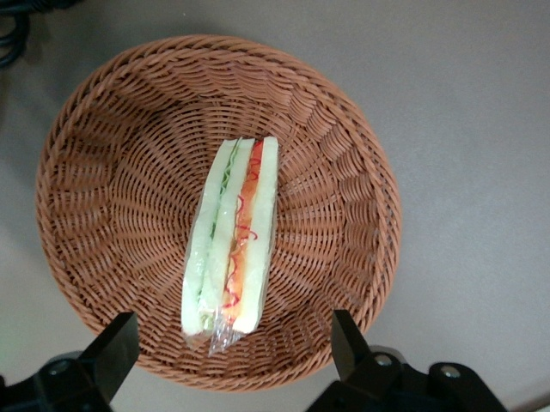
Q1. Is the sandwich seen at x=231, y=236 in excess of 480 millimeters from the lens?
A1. no

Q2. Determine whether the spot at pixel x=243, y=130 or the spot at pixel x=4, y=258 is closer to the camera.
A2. the spot at pixel x=243, y=130

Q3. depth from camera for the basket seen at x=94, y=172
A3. about 289 millimeters

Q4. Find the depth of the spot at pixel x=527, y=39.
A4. about 252 millimeters

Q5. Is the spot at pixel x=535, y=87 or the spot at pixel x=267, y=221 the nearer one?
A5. the spot at pixel x=267, y=221

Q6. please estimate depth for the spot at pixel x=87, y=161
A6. about 278 millimeters

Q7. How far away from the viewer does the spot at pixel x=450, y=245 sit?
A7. about 298 millimeters

